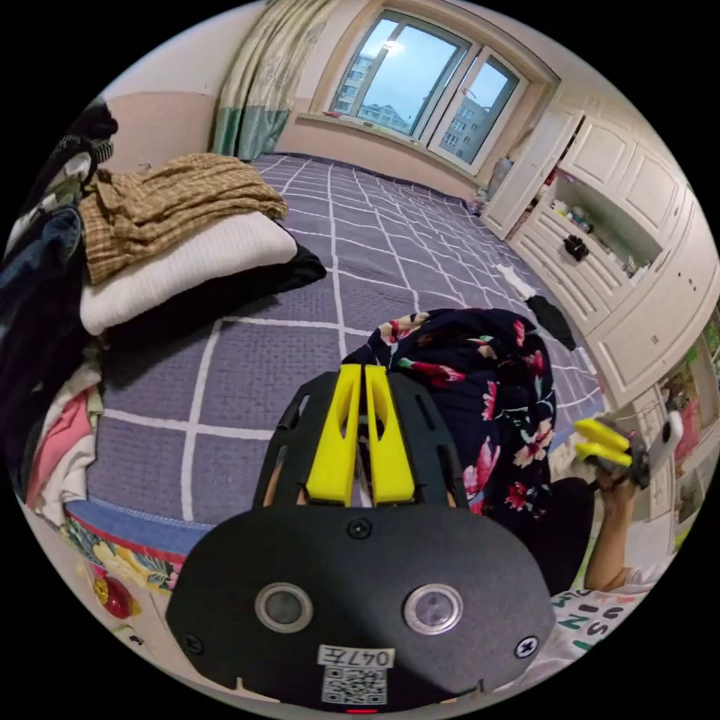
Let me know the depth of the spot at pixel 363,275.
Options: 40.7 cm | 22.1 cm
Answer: 40.7 cm
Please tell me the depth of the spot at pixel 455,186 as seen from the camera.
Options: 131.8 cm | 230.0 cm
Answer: 131.8 cm
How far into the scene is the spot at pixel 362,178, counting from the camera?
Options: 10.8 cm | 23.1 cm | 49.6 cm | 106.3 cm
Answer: 106.3 cm
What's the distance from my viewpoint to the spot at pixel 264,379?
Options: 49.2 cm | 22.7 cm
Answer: 22.7 cm
